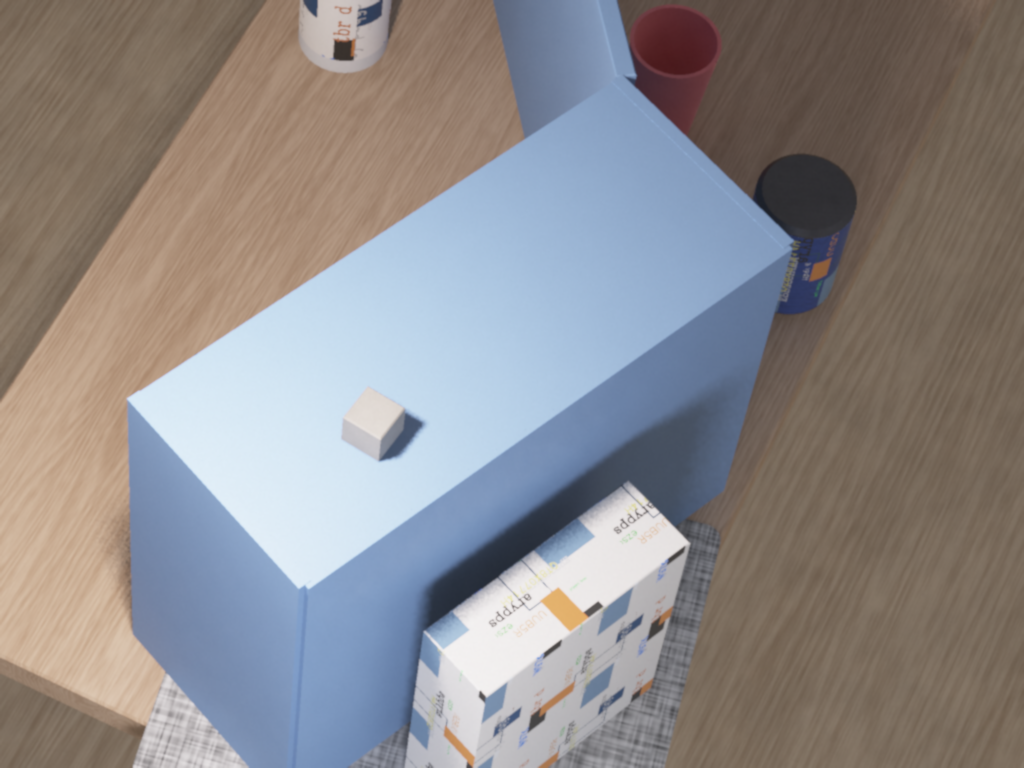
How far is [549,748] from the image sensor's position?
7.320 feet

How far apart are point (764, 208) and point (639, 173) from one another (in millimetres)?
265

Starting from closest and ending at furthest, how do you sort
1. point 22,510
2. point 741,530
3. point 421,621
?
point 421,621 < point 22,510 < point 741,530

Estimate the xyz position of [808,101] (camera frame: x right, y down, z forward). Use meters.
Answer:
(0.230, -0.219, 2.579)

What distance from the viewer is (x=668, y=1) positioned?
2.62 meters

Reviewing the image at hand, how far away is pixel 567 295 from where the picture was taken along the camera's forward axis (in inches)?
82.28

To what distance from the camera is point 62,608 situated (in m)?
2.29

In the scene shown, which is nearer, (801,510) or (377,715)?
(377,715)

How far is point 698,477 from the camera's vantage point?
7.631 feet

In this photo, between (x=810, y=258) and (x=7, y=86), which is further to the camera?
(x=7, y=86)

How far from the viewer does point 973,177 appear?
3.71m

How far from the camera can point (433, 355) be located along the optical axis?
205.8cm

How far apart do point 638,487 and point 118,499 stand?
1.229ft

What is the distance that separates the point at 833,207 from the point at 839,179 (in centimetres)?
2.6

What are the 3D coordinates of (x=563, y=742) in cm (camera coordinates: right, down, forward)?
(3.5, 24.2, 224.4)

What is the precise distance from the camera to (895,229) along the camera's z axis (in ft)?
12.01

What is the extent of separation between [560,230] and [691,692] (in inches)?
51.13
